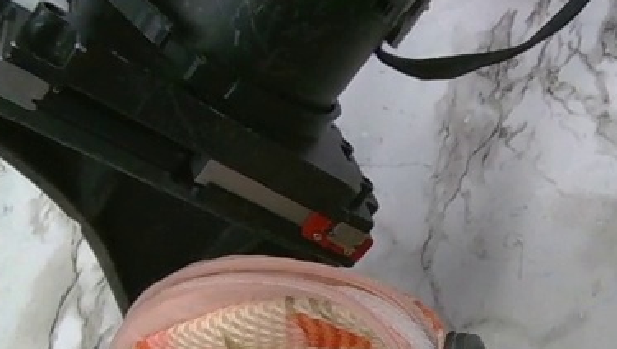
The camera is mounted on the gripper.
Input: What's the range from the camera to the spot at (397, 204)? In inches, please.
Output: The camera is 12.5 inches from the spot at (397, 204).
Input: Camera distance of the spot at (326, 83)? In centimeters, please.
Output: It's about 17.3 centimeters away.
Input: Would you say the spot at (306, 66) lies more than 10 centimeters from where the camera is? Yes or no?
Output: Yes.
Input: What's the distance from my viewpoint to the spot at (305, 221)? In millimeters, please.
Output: About 181 millimeters from the camera.
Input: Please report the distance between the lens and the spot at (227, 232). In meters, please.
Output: Roughly 0.201 meters from the viewpoint.
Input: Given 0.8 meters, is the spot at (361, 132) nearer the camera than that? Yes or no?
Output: Yes.
